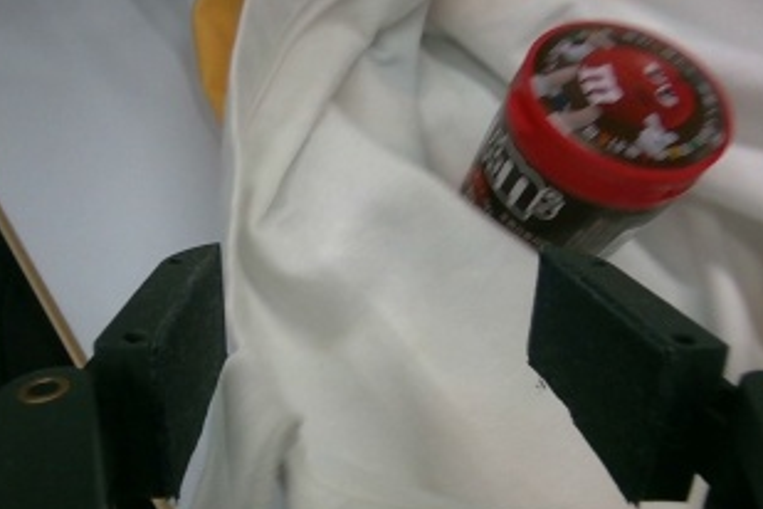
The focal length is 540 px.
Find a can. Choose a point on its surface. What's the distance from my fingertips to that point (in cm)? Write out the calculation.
Where the fingertips would meet: at (374, 277), depth: about 11.2 cm
Can: at (601, 137), depth: about 15.0 cm
Ahead = object depth - fingertip depth = 15.0 - 11.2 = 3.8 cm
Right of the fingertips: about 6.7 cm
Down from the fingertips: about -3.7 cm
Total distance = sqrt(ahead^2 + right^2 + down^2) = sqrt(3.8^2 + 6.7^2 + (-3.7)^2) = 8.5 cm
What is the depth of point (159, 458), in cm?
7.0
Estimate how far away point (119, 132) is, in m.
0.232
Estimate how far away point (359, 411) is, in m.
0.168
